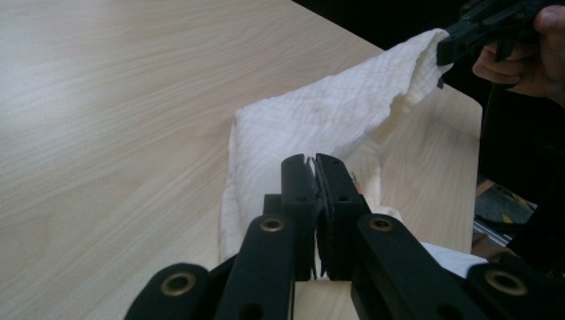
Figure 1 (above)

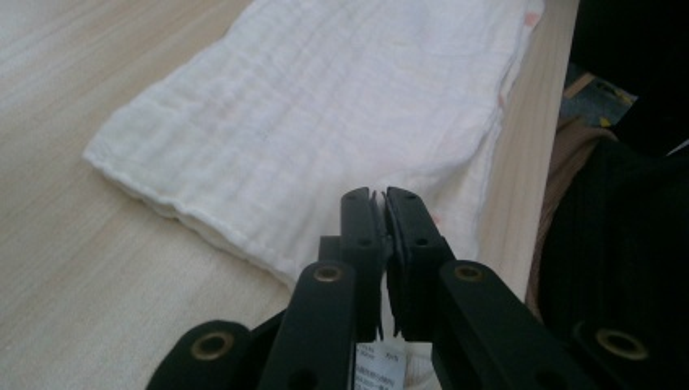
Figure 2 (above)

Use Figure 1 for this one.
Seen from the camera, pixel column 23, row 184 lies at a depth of eighteen centimetres.
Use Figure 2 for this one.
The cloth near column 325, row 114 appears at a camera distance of sixteen centimetres.
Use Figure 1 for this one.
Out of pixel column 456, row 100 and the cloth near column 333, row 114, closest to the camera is the cloth near column 333, row 114.
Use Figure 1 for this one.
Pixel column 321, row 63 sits forty-three centimetres from the camera.
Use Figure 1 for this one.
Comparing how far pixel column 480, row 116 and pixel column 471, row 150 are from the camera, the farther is pixel column 480, row 116.
